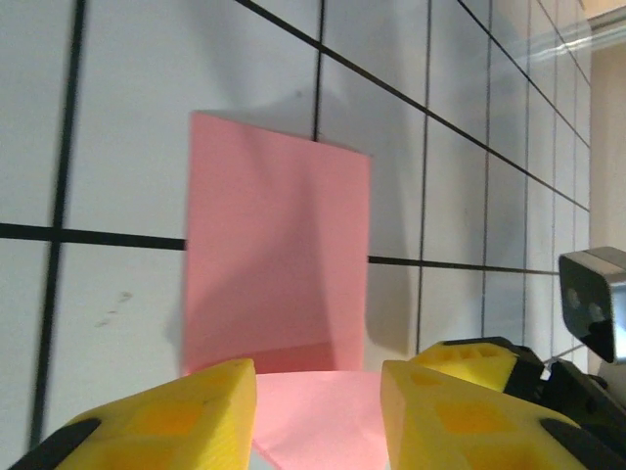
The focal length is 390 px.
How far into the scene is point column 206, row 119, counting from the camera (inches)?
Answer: Approximately 5.6 in.
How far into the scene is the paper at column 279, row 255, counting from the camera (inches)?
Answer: Approximately 6.6 in.
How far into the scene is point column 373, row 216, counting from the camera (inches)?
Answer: Approximately 8.4 in.
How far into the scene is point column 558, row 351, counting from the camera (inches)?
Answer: Approximately 18.5 in.
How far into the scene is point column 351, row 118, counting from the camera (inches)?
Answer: Approximately 7.9 in.
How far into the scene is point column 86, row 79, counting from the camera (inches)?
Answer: Approximately 4.6 in.
